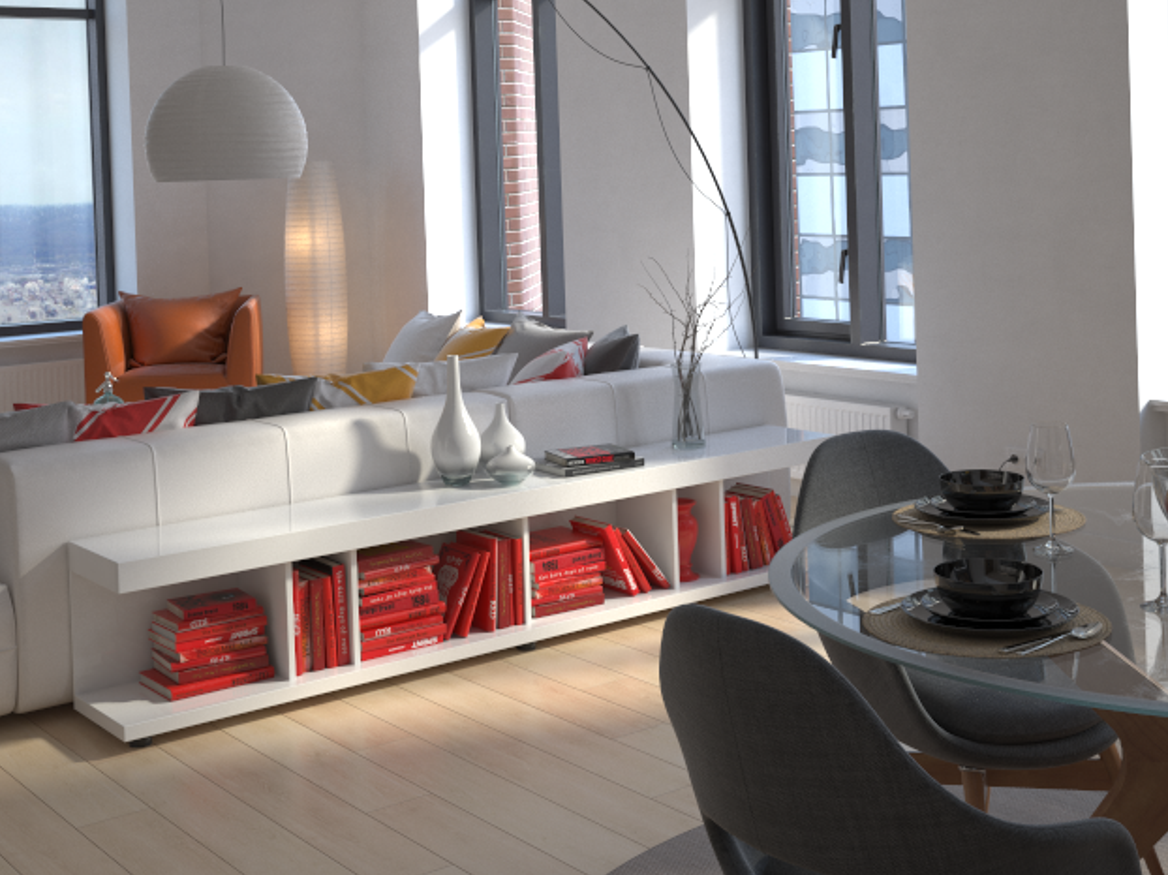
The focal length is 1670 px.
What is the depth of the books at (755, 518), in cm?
580.7
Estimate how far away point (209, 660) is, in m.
4.607
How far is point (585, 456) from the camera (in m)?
5.345
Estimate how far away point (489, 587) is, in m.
5.065
